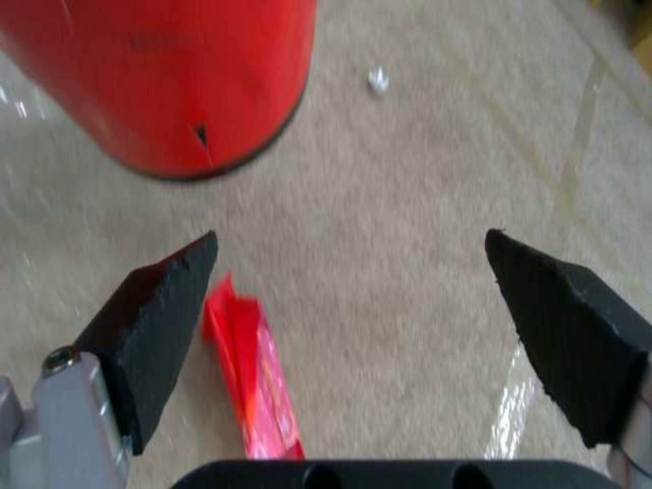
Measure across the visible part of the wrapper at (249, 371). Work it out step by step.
True size ≈ 4.7 cm
Edge pixels: (226, 380), (280, 361)
Apparent size = √((280 − 226)² + (380 − 361)²) = 57 px
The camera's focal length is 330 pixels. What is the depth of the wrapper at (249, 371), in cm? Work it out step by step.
Distance from the camera = focal length × true size / apparent size = 330 × 4.7 / 57 = 27.2 cm
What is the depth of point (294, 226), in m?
0.38
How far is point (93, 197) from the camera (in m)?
0.31
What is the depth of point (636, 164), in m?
0.85
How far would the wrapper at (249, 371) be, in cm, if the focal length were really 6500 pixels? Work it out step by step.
Distance from the camera = focal length × true size / apparent size = 6500 × 4.7 / 57 = 536.0 cm
